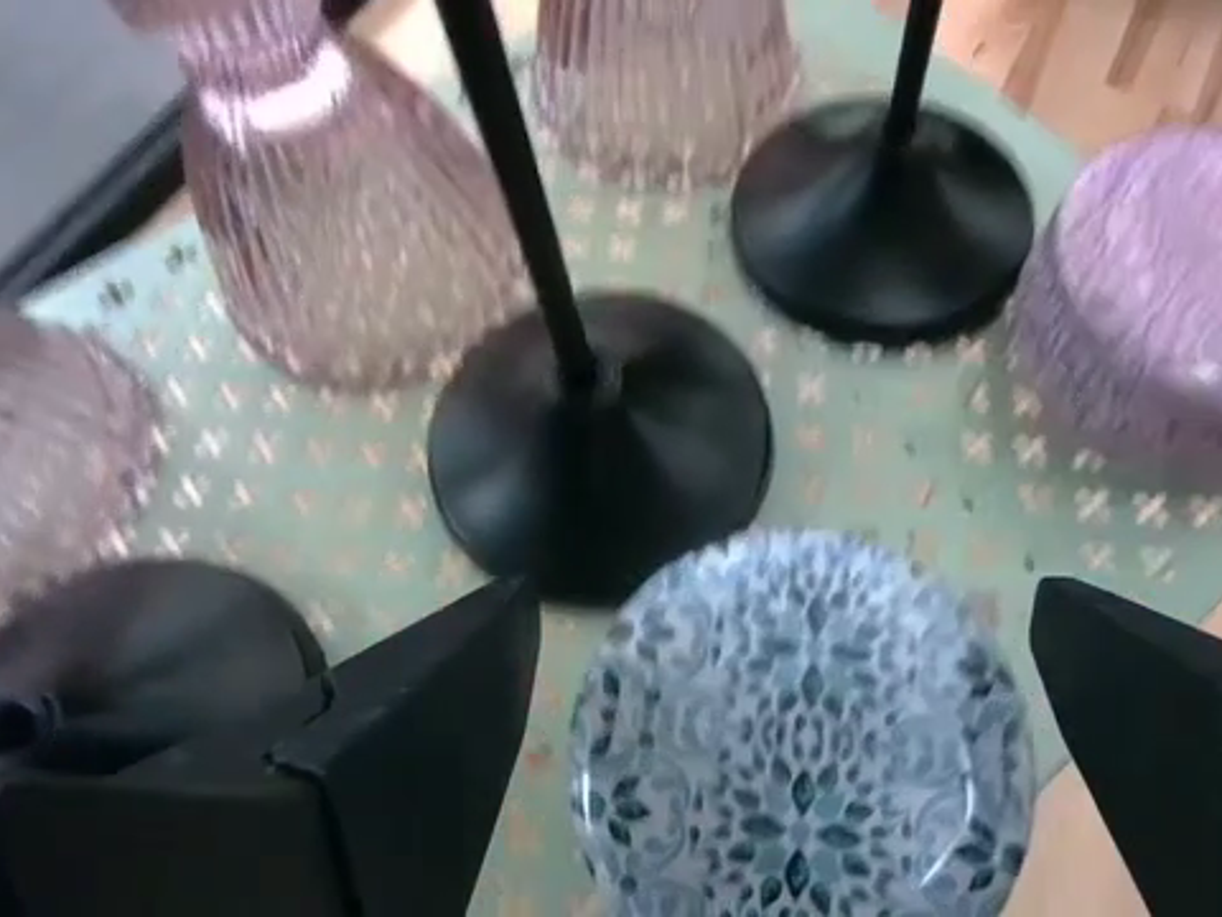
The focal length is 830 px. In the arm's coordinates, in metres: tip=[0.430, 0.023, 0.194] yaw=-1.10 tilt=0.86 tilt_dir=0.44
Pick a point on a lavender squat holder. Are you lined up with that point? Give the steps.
Lavender squat holder: at (1220, 291)
Spot straight below the gripper: (791, 609)
Error right in the image ~ 0.076 m
Error up in the image ~ 0.057 m
Image right, in the arm's axes = (cos(yaw), sin(yaw)) = (cos(-1.10), sin(-1.10)) = (0.454, -0.891)
Image up, in the arm's axes = (-sin(yaw), cos(yaw)) = (0.891, 0.454)
Move = error right * image right + error up * image up = 0.076 * (0.454, -0.891) + 0.057 * (0.891, 0.454) = (0.085, -0.042) m
Target = tip + move = (0.430, 0.023) + (0.085, -0.042) = (0.515, -0.019) m
Distance to move = sqrt(0.085**2 + (-0.042)**2) = 0.095 m
Lined up (within 0.02 m)? 0.095 >= 0.02, so no
